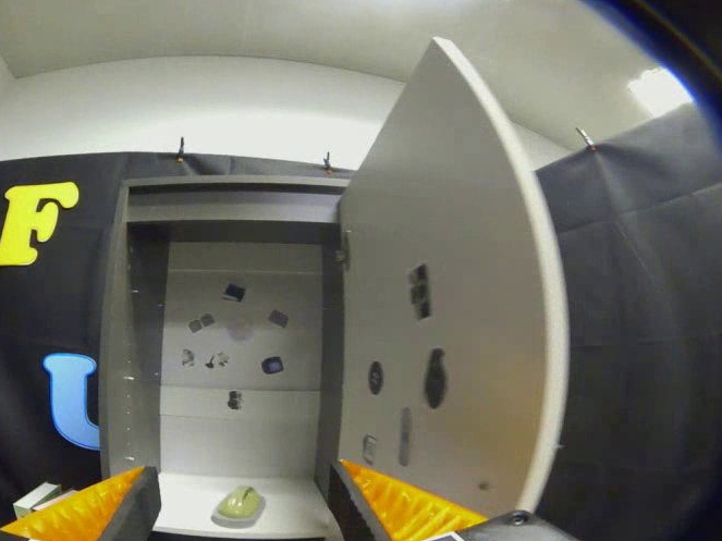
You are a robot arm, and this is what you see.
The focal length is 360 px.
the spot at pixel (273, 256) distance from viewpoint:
778 mm
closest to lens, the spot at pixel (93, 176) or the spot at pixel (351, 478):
the spot at pixel (351, 478)
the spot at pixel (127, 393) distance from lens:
450 mm
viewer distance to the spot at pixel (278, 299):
751 mm
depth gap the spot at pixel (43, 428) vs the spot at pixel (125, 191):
89 mm
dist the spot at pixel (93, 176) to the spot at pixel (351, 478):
1146 mm
